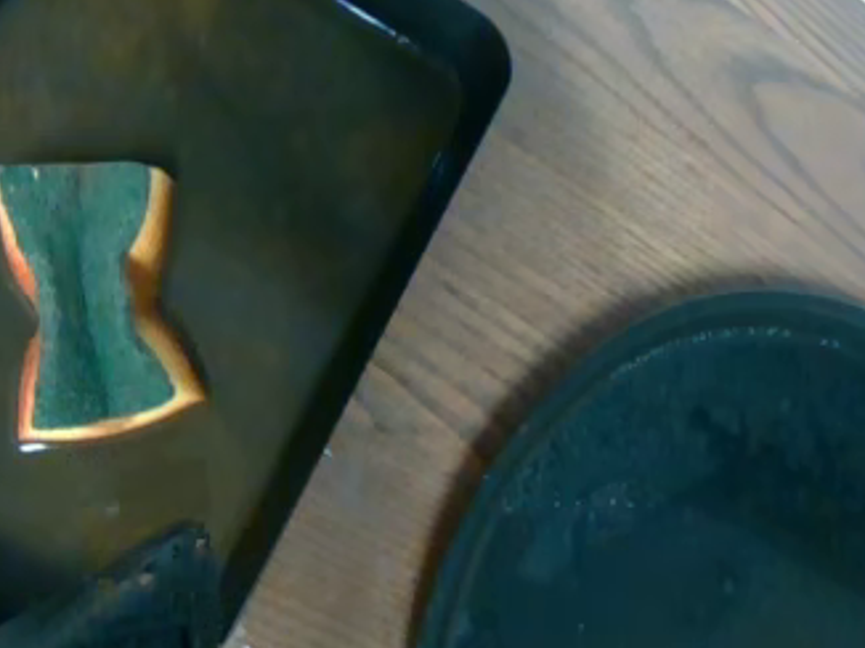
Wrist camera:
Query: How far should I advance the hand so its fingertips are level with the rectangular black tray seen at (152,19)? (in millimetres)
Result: 274 mm
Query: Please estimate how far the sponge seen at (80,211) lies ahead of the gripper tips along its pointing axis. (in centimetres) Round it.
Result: 19 cm
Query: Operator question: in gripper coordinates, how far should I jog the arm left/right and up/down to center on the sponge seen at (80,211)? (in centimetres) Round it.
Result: left by 16 cm; down by 4 cm
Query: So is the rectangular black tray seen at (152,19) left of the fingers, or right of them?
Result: left
